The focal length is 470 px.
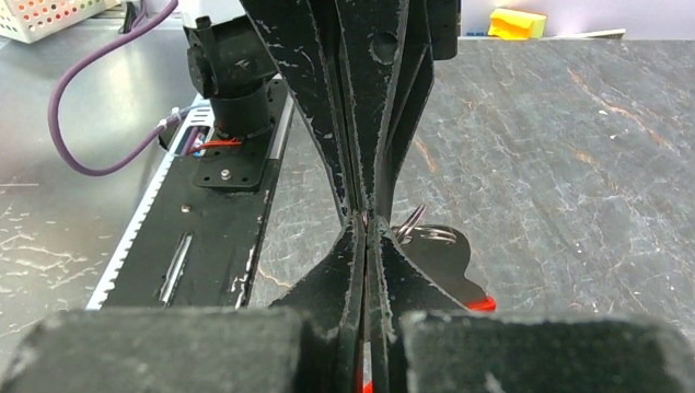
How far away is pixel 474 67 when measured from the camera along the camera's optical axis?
2.107ft

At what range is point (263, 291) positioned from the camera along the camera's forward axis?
412mm

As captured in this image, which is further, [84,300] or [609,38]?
[609,38]

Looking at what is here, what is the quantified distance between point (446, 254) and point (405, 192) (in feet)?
0.291

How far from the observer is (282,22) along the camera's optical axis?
127 mm

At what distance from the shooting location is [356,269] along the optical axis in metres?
0.101

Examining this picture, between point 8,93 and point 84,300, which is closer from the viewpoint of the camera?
point 84,300

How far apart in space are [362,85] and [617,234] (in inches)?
15.43

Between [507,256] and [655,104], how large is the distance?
329 mm

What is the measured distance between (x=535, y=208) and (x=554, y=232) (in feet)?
0.104

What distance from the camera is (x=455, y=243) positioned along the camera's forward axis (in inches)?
16.87

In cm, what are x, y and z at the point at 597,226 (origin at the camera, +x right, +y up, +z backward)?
(23.8, -2.8, -44.0)

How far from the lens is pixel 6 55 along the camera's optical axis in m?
0.712

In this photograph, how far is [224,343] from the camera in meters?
0.034

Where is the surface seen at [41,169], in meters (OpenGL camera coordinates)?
(-0.335, 0.031, -0.532)

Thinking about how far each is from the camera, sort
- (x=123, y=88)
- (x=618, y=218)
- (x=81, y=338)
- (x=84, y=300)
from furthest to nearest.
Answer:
1. (x=123, y=88)
2. (x=618, y=218)
3. (x=84, y=300)
4. (x=81, y=338)

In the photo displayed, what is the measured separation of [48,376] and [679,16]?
3.080 ft

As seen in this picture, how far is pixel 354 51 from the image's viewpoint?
129mm

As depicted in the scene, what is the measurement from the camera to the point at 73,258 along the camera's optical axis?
1.454ft

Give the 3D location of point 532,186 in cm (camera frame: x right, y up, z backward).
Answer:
(19.1, 1.0, -47.9)

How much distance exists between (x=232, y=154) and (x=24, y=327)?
0.237 meters

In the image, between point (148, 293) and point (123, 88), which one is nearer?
point (148, 293)

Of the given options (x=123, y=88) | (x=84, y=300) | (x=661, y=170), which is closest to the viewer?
(x=84, y=300)
